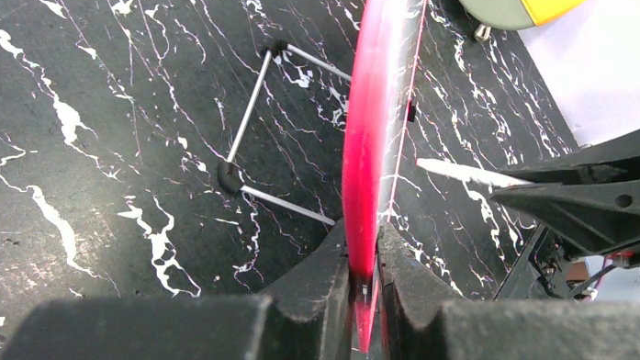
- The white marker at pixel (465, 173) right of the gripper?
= yes
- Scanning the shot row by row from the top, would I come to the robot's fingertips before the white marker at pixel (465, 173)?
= no
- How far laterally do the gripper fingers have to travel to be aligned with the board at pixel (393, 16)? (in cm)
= right by 0.6
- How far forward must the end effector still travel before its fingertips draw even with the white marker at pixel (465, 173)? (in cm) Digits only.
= 9.3
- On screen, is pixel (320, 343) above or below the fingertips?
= below
